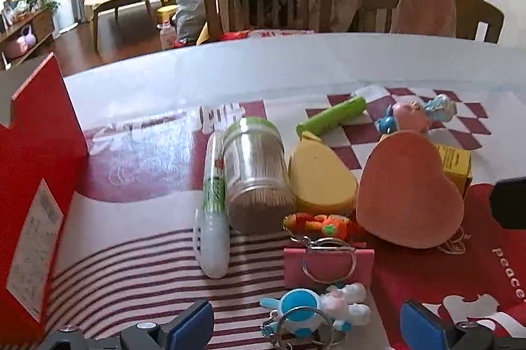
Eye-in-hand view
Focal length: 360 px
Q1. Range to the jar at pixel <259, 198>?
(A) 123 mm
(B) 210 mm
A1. (B) 210 mm

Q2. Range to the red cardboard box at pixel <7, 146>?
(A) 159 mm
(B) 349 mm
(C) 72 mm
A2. (A) 159 mm

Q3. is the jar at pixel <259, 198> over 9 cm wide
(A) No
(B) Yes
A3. (A) No

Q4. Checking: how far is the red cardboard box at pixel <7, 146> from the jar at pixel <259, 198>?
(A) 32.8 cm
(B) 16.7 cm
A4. (B) 16.7 cm

